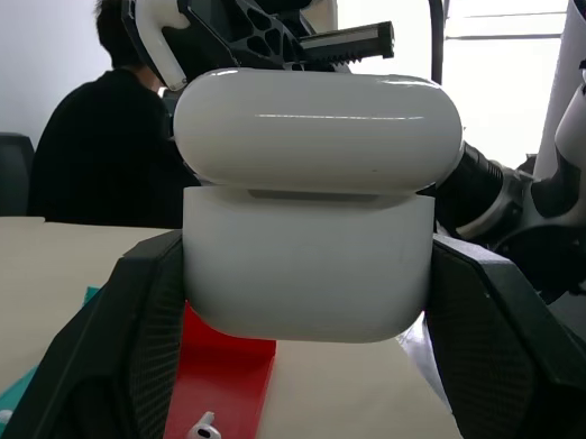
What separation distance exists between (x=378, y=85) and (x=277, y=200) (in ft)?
0.091

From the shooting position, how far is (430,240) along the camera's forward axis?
9.0cm

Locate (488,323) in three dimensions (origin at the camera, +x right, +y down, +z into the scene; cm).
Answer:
(3.0, 1.6, 6.9)

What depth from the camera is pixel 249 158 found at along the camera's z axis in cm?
7.7

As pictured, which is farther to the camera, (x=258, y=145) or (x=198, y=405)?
(x=198, y=405)

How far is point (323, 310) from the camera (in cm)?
8.5

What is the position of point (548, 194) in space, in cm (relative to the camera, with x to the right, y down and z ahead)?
(17.6, -1.7, 31.0)

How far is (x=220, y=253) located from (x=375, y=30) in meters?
0.140

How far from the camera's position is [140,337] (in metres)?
0.063

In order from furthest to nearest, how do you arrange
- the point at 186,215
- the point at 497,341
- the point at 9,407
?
the point at 9,407 > the point at 186,215 > the point at 497,341

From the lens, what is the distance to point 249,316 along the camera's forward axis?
87 mm

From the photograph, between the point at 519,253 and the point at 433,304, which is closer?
the point at 433,304

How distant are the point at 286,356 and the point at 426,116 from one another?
0.355 meters

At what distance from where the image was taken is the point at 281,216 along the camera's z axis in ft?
0.278

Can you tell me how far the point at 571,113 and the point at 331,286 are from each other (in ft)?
0.957

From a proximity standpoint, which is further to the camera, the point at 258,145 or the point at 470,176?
the point at 470,176

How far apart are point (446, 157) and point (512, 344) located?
33mm

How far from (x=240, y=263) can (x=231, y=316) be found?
0.038 ft

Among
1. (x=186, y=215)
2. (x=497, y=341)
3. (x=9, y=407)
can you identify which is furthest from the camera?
(x=9, y=407)

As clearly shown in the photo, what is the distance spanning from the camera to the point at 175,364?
8.2 cm

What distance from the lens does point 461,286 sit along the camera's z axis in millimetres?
79

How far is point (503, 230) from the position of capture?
318mm

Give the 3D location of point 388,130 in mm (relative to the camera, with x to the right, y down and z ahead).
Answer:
(16, -15, 76)
